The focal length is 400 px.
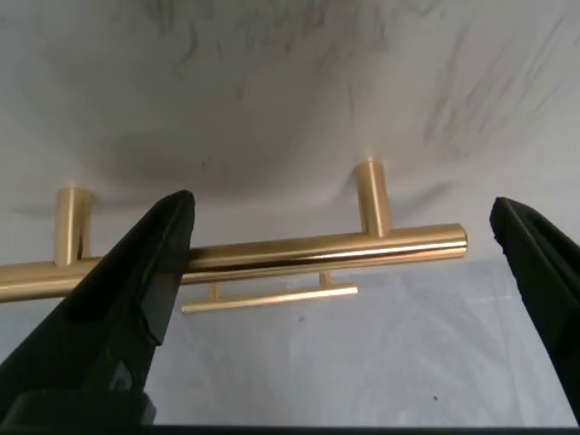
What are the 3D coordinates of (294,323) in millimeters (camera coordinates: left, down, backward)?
(-7, 140, -523)

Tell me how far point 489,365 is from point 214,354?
373 millimetres

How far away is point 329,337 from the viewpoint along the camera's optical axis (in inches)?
20.52

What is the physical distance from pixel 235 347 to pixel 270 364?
5.1cm

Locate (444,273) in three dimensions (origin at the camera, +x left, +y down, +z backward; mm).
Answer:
(-212, 78, -529)

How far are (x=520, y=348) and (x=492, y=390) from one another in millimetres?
70

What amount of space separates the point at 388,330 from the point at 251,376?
0.622ft

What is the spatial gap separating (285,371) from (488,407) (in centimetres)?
28.5

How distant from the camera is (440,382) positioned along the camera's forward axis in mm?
521

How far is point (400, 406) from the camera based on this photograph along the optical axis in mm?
519

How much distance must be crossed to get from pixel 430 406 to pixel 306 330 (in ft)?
0.654

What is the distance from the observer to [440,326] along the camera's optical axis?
52.2cm

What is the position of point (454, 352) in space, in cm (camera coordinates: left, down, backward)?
(-22.5, 18.4, -52.1)

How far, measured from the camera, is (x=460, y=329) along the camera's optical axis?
20.55 inches

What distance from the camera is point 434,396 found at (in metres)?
0.520

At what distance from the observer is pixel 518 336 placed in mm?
525

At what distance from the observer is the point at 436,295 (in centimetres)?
52.5

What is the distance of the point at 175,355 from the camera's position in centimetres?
51.7
